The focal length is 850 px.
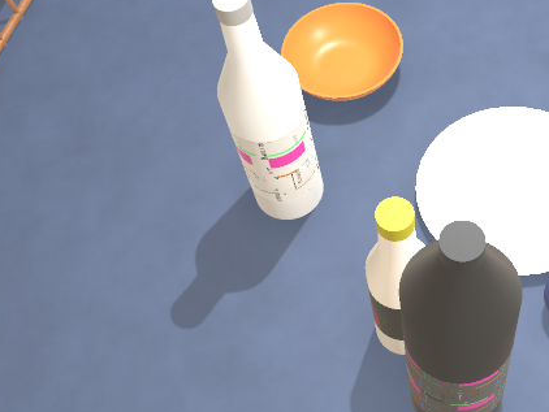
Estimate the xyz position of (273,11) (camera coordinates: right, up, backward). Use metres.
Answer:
(0.000, 0.246, -1.079)

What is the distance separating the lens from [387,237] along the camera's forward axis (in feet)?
2.125

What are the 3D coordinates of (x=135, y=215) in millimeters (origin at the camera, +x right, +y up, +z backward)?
(-153, -10, -961)

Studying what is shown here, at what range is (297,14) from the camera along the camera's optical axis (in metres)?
1.069

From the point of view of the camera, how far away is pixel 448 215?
2.891 ft

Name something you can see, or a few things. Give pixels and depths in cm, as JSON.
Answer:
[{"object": "bowl", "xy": [344, 51], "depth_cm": 102.2}, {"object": "bottle", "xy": [266, 113], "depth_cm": 76.2}, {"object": "plate", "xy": [519, 185], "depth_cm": 89.1}]

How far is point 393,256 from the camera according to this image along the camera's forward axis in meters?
0.672

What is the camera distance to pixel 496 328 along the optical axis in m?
0.574

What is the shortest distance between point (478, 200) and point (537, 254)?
3.49 inches

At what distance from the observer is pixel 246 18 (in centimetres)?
69.2

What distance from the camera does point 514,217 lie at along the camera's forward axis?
0.873 metres

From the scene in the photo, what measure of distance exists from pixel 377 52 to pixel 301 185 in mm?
231

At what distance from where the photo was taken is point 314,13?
1017 mm

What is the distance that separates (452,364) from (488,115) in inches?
15.82
